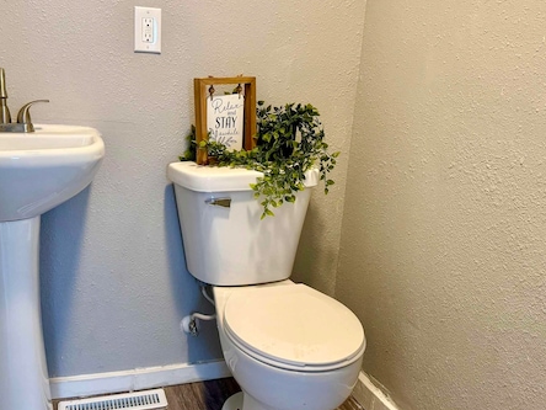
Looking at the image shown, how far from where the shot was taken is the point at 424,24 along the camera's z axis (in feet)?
4.28

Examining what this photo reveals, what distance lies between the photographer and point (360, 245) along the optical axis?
1.59 metres

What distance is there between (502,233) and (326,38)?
786mm

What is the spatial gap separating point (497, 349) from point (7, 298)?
1.15 metres

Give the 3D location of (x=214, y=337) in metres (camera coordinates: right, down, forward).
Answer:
(-0.20, 0.46, 1.65)

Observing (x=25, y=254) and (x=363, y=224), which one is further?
(x=363, y=224)

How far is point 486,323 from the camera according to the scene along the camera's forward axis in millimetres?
1150

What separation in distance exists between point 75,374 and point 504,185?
1.32 meters

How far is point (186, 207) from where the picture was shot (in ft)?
4.56

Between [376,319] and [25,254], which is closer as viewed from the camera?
[25,254]

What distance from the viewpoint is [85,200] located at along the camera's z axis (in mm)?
1370

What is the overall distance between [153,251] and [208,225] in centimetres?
26

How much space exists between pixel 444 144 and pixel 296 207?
422 millimetres

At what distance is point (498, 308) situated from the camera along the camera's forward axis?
1118 mm

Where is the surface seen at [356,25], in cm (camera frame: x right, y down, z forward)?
(25, -56, 155)

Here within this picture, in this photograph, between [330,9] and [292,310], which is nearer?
[292,310]

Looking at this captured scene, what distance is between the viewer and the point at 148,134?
4.56 feet

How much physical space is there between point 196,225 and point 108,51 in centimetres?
54

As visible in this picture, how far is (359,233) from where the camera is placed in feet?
5.24

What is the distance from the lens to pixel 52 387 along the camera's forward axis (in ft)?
4.78

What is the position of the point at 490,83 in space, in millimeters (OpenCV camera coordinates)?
(473, -267, 1121)
